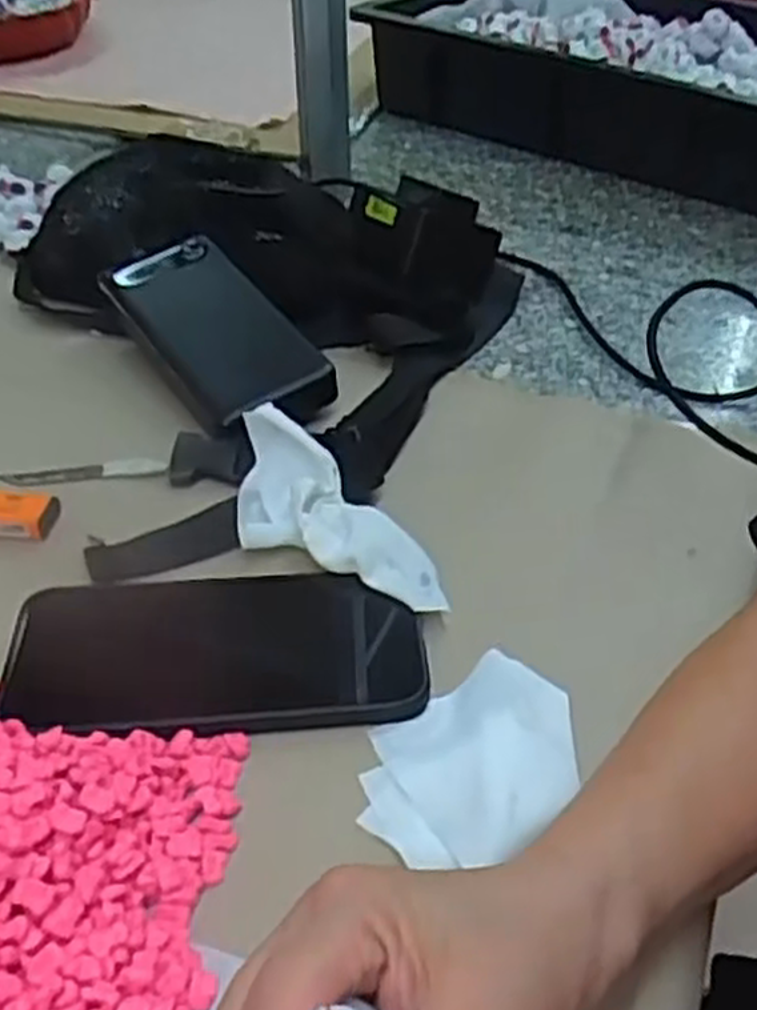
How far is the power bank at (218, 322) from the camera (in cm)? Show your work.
Edge pixels: (170, 247), (305, 421)
Actual span ≈ 12.8 cm
Apparent span = √((305 - 170)² + (421 - 247)²) = 220 px
Focal length ≈ 1000 px
Depth = focal length · actual span / apparent span = 1000 · 12.8 / 220 = 58.2 cm
